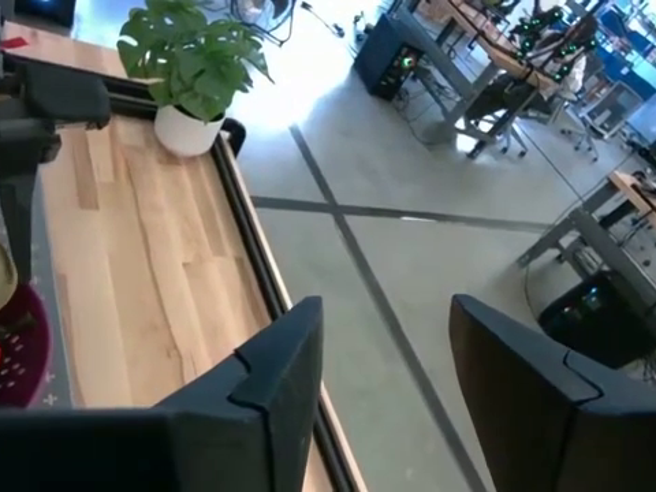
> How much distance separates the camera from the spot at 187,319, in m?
I'd estimate 0.546m.
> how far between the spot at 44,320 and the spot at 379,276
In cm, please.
roughly 202.4cm
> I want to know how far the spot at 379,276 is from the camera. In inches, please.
88.1in, roughly.
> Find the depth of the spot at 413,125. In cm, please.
It's roughly 377.5cm from the lens.
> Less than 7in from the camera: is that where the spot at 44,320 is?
No
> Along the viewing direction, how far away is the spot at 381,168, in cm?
It's roughly 300.7cm from the lens.
